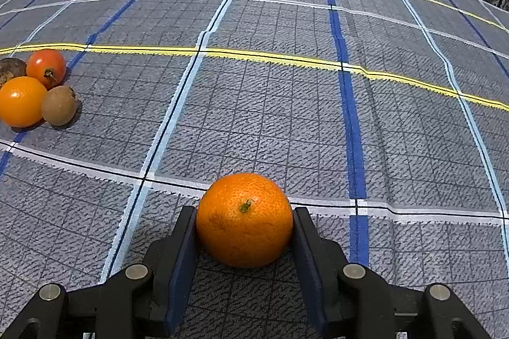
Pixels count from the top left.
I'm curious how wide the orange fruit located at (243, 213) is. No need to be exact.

about 35 millimeters

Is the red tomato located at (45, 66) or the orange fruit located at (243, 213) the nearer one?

the orange fruit

